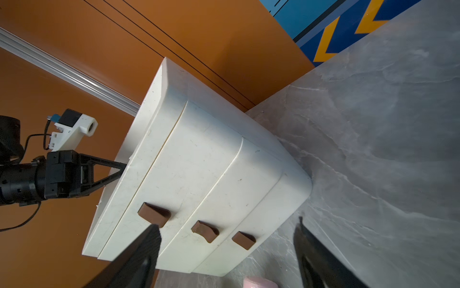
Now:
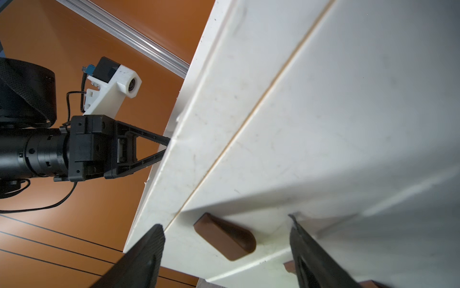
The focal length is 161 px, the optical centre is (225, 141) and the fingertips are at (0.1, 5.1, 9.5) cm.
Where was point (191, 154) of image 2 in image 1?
[136, 172]
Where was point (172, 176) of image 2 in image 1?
[127, 183]
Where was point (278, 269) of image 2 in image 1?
[190, 235]
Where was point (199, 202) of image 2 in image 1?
[140, 196]
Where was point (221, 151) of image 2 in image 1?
[148, 169]
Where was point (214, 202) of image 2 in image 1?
[147, 197]
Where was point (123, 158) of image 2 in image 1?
[85, 180]
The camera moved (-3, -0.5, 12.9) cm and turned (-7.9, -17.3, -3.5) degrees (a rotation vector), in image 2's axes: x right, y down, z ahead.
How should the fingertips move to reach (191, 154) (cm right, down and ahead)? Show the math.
Same point in image 1: (136, 172)
Lens distortion: small, but non-square pixels can throw off triangulation
Estimated depth ≈ 8.3 cm
Right of the camera = (x − centre x) × depth ÷ focal length = (191 − 225) × 8.3 ÷ 161 = -1.8 cm
Down from the camera = (y − centre y) × depth ÷ focal length = (154 − 141) × 8.3 ÷ 161 = 0.7 cm
From the fingertips = (right, down, depth) − fingertips = (-1.8, 0.7, 8.3) − (0.1, 5.1, 9.5) = (-1.9, -4.4, -1.2) cm
Between the fingers? no
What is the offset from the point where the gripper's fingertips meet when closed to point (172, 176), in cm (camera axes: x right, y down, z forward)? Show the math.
Same point in image 1: (127, 183)
Lens distortion: small, but non-square pixels can throw off triangulation
Estimated depth ≈ 9.9 cm
Right of the camera ≈ -3.3 cm
Down from the camera ≈ 2.0 cm
From the fingertips = (right, down, depth) − fingertips = (-3.3, 2.0, 9.9) − (0.1, 5.1, 9.5) = (-3.4, -3.1, 0.4) cm
Between the fingers? no
